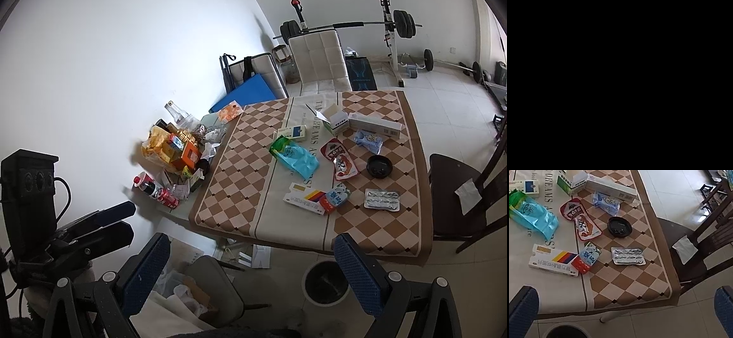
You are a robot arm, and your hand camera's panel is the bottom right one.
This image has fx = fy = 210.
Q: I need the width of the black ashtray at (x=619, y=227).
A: Width-wise, the black ashtray at (x=619, y=227) comes in at 3.6 inches.
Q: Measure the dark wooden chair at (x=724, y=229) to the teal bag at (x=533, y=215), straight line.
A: The real-world distance between the dark wooden chair at (x=724, y=229) and the teal bag at (x=533, y=215) is approximately 39.8 inches.
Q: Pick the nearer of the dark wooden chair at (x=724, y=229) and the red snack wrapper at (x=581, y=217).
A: The nearer to the camera, of the dark wooden chair at (x=724, y=229) and the red snack wrapper at (x=581, y=217), is the red snack wrapper.
